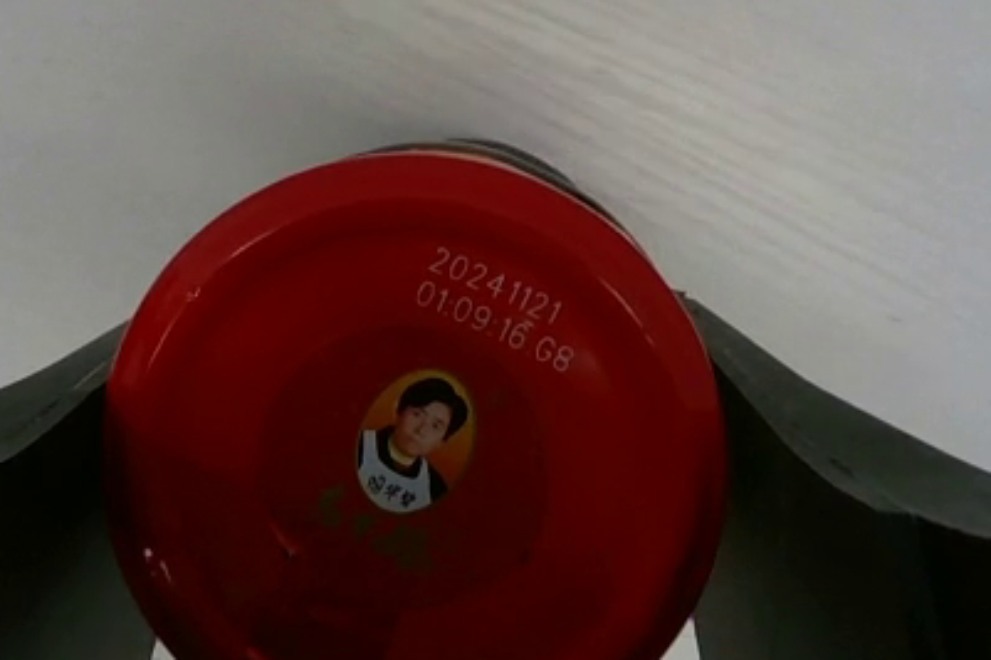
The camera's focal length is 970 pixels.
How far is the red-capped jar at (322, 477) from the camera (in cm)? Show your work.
Physical size ≈ 6.7 cm
Edge pixels: (111, 520), (714, 400)
Size in the image = √((714 - 111)² + (520 - 400)²) = 615 px
Depth = focal length × physical size / size in the image = 970 × 6.7 / 615 = 10.6 cm
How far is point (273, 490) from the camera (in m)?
0.106
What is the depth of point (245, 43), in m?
0.245
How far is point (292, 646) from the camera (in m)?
0.104
